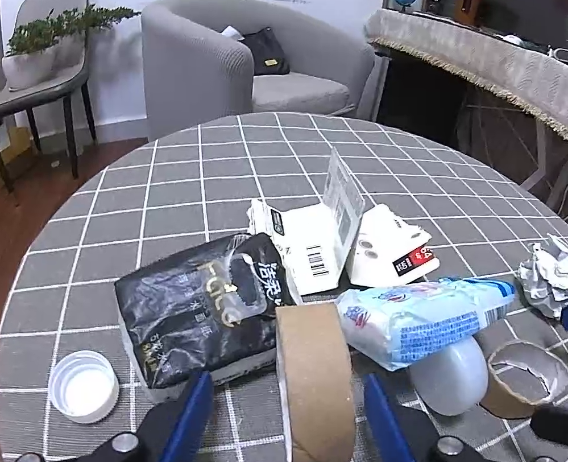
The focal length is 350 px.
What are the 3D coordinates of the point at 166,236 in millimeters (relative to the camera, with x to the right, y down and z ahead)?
(-71, 2, 204)

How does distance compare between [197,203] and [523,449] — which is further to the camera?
[197,203]

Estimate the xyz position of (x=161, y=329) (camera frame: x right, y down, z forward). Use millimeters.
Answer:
(-47, 36, 124)

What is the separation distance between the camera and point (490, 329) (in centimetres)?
16.9

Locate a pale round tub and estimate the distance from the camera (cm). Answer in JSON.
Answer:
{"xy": [452, 376], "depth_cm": 11.0}

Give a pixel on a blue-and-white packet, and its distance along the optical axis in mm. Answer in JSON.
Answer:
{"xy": [421, 317], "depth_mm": 113}

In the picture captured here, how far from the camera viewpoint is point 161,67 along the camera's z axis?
3.077 feet

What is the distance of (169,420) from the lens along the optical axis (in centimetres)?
7.9

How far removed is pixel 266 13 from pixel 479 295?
4.742 ft

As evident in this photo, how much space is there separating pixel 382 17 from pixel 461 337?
5.539ft

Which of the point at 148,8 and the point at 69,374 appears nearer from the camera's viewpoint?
the point at 69,374

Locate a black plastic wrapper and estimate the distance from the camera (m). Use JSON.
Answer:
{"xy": [198, 308], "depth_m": 0.131}

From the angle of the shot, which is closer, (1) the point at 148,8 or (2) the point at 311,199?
(2) the point at 311,199

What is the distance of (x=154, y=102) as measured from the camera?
1.050m

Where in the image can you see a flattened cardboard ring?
(525, 379)

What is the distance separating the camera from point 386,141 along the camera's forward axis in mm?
364

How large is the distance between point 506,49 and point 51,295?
1149 millimetres

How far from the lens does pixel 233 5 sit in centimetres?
118.9

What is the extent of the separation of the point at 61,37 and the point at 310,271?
55.44 inches

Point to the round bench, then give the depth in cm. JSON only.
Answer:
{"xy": [403, 166], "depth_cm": 31.6}

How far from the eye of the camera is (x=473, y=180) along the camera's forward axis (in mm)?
322

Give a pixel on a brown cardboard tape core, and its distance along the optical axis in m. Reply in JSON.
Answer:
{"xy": [315, 388], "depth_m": 0.095}

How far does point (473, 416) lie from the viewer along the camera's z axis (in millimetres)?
126
